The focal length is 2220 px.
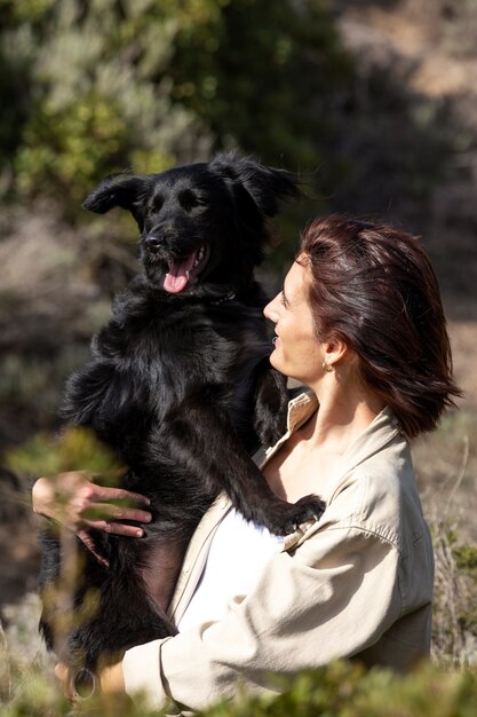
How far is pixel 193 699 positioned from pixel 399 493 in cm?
65

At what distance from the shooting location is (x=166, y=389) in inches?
265

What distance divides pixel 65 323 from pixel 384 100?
12.1m

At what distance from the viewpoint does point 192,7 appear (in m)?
20.7

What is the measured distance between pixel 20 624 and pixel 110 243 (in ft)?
34.8

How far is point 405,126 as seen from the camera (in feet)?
96.6

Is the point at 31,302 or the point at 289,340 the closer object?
the point at 289,340

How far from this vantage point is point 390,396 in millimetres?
5398

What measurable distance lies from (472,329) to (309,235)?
17.5 meters

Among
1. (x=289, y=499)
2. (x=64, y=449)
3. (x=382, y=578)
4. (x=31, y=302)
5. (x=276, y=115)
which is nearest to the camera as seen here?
(x=64, y=449)

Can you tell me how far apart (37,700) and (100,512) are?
54.2 inches

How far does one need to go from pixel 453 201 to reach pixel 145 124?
9675 millimetres

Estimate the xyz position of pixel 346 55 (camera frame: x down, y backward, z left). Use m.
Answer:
(-3.60, -26.41, -1.28)

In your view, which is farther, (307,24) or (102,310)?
(307,24)

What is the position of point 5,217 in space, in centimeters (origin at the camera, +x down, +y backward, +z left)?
(-125, -1962, 206)

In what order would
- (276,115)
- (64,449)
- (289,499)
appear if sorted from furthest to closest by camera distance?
(276,115)
(289,499)
(64,449)

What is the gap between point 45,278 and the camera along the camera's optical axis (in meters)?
19.5

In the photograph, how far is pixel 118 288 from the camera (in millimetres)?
20531

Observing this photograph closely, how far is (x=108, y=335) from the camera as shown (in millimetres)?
7117

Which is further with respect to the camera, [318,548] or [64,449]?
[318,548]

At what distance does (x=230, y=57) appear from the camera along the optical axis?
883 inches

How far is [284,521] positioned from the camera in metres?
5.76

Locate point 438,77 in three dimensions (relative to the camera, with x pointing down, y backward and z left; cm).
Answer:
(-422, -3334, -301)
